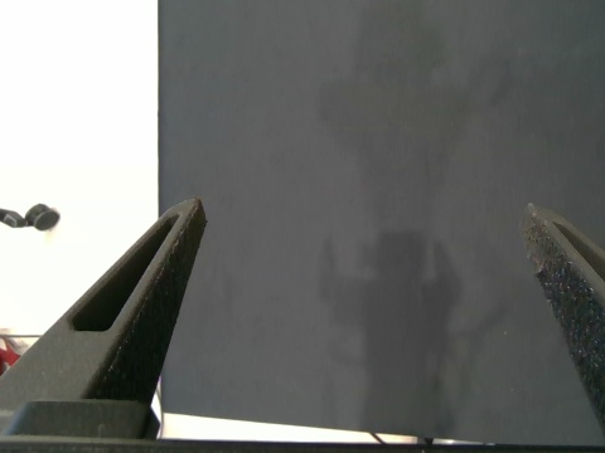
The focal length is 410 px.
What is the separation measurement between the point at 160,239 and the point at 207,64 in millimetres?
381

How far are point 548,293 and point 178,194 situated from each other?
0.400 meters

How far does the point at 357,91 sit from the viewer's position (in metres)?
0.403

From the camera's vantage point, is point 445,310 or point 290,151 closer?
point 445,310

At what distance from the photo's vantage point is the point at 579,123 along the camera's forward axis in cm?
35.7

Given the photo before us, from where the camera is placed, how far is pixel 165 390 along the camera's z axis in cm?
45.9

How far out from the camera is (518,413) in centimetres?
37.3

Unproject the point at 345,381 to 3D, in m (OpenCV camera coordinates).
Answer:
(0.045, 0.158, 0.411)

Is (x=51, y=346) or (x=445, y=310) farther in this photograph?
(x=445, y=310)

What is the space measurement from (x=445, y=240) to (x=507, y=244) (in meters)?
0.057

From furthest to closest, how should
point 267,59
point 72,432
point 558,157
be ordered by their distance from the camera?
point 267,59
point 558,157
point 72,432

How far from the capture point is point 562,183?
361 millimetres

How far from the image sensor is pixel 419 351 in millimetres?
394

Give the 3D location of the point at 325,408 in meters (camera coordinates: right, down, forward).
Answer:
(0.024, 0.186, 0.416)

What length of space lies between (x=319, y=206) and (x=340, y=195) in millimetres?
25

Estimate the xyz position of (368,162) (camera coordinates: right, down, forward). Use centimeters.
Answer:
(6.6, -6.3, 40.2)

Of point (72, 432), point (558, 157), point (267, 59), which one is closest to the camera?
point (72, 432)

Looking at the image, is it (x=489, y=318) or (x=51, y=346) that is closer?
(x=51, y=346)

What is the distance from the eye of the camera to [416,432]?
15.58 inches

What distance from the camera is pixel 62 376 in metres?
0.071

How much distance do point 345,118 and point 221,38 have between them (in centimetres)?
16.0

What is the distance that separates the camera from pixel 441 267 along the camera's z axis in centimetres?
38.8
